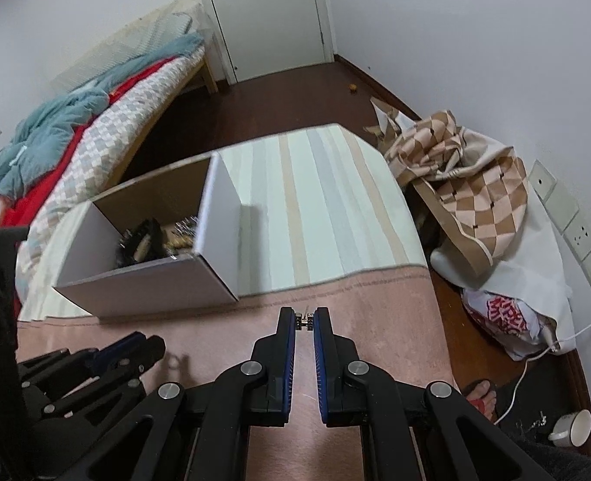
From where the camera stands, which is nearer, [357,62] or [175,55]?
[175,55]

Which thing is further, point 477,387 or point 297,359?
point 477,387

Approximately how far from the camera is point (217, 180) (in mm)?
213

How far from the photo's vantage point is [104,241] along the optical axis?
0.261m

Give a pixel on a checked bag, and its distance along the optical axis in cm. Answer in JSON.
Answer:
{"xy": [471, 187], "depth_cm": 54.0}

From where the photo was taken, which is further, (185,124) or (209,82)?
(209,82)

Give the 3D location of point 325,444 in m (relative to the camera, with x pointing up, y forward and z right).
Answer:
(-0.130, 0.134, 0.018)

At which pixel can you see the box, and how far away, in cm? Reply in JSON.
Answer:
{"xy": [154, 286], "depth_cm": 18.1}

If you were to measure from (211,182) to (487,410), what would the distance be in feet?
2.089

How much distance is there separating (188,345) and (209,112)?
181.2 centimetres

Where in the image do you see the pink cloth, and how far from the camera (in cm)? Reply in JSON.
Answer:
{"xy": [371, 313], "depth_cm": 18.6}

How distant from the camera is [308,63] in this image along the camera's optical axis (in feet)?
6.359

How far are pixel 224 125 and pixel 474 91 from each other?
130.6cm

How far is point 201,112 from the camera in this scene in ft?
5.522

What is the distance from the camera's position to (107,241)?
266 millimetres

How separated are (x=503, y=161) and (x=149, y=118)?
3.620 ft

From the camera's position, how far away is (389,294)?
191 millimetres

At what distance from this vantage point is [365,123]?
3.901 feet

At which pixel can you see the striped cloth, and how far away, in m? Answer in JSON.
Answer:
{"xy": [327, 213], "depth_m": 0.252}

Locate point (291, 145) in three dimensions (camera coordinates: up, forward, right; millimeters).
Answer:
(124, 336, -6)

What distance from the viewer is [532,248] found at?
431 millimetres
